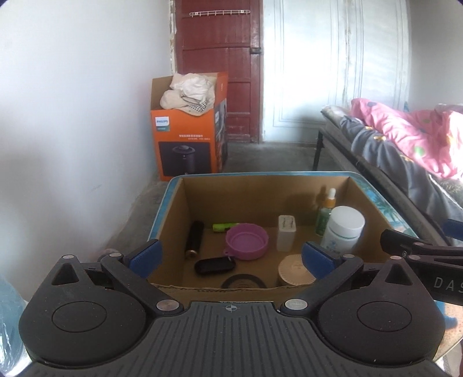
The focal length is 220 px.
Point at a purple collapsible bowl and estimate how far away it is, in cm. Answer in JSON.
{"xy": [246, 241], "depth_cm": 36.9}
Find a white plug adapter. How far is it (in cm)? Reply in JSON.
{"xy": [286, 232], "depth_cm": 33.5}
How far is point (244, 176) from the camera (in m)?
0.359
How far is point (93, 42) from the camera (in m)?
0.660
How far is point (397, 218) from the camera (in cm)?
40.8
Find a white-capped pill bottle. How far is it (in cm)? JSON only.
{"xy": [343, 229], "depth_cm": 24.6}
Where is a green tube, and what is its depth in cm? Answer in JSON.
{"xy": [224, 227], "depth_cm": 39.7}
